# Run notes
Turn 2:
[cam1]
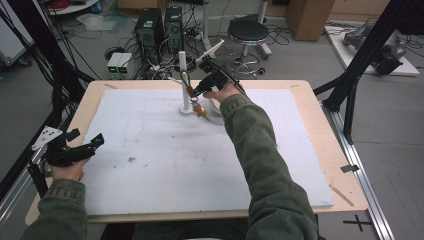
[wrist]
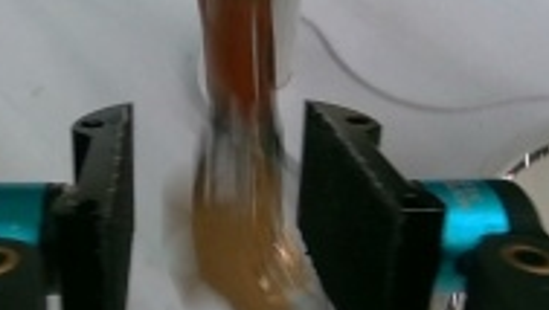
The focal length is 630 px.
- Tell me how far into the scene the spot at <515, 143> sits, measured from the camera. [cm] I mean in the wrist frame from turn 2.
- The z-distance from the camera to the spot at <515, 143> is 25.7 cm.
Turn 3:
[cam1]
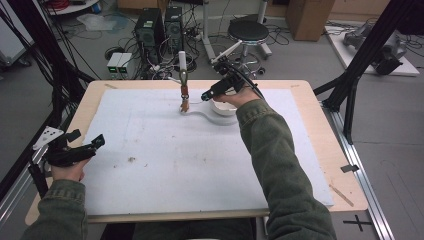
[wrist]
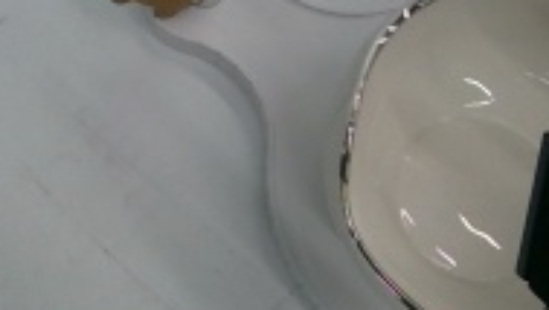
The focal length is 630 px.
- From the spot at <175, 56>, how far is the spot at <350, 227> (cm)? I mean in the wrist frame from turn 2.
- The distance separating the spot at <175, 56> and the spot at <350, 227> is roughly 19.7 cm.
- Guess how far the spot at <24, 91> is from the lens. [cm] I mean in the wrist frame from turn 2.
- From the look of it, the spot at <24, 91> is 27.0 cm from the camera.
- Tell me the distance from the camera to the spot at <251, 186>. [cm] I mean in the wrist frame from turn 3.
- The spot at <251, 186> sits 28.7 cm from the camera.
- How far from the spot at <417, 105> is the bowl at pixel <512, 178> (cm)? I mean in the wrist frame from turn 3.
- The vector from the bowl at pixel <512, 178> to the spot at <417, 105> has a length of 5.2 cm.
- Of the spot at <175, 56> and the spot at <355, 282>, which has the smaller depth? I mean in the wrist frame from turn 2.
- Between the spot at <175, 56> and the spot at <355, 282>, the lens is nearest to the spot at <355, 282>.
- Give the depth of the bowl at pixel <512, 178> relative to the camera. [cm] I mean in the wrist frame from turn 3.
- The estimated depth of the bowl at pixel <512, 178> from the camera is 28.1 cm.
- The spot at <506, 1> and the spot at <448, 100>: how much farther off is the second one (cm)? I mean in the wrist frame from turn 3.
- Depth-wise, the spot at <448, 100> exceeds the spot at <506, 1> by 5.3 cm.
